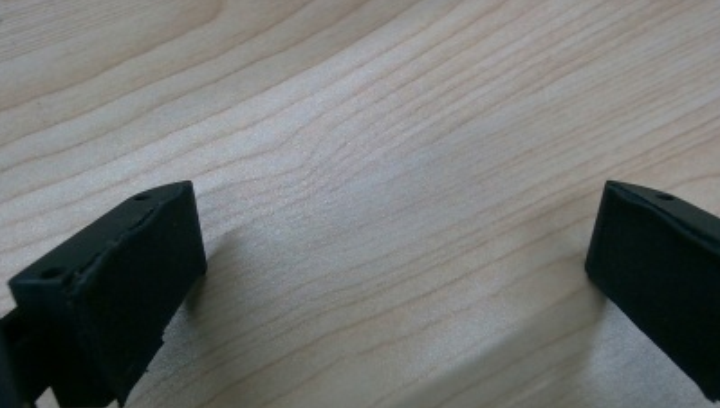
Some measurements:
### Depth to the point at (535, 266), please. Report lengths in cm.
10.0 centimetres or so.

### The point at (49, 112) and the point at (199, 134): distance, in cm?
About 4.6 centimetres, straight-line.

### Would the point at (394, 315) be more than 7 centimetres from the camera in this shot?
Yes

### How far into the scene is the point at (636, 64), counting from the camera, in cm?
The camera is 12.5 centimetres from the point at (636, 64).

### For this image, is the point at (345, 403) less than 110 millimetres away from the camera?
Yes

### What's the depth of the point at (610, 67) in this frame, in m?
0.124 metres.

